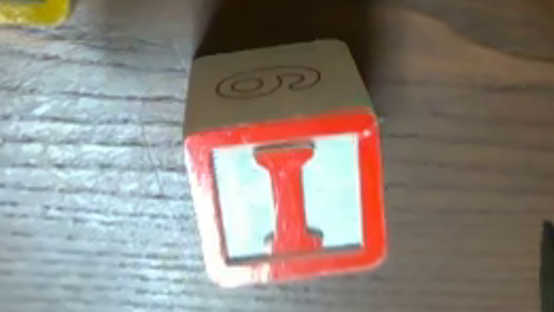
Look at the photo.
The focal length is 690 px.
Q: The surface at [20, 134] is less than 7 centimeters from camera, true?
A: nope
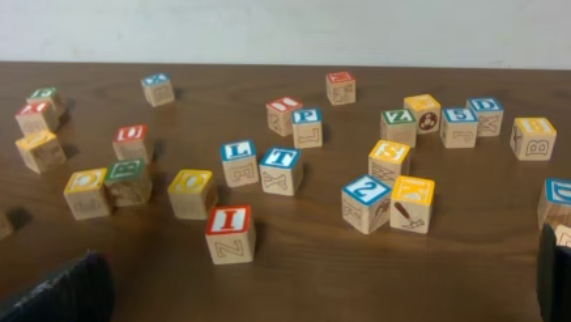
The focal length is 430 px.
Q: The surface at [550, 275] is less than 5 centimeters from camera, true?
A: nope
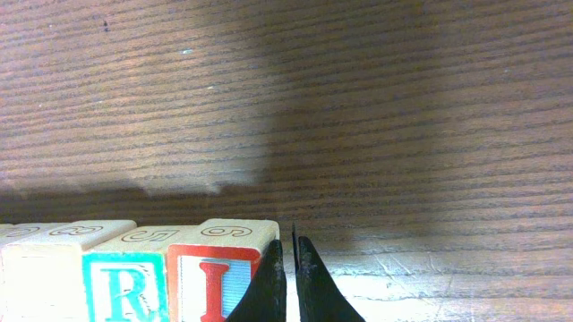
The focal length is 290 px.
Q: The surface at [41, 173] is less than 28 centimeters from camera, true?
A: yep
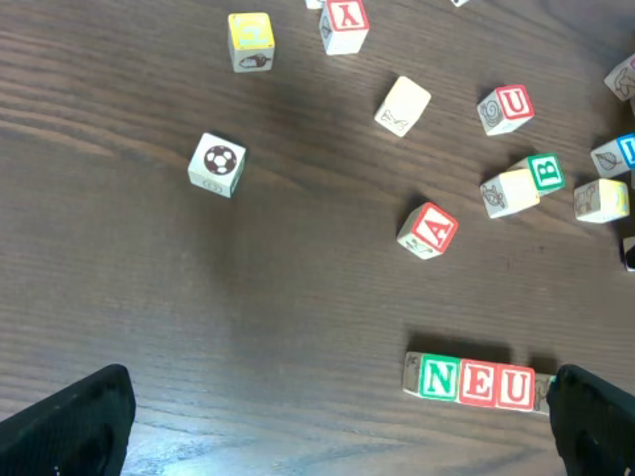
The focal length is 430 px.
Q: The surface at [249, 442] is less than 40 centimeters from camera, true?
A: yep
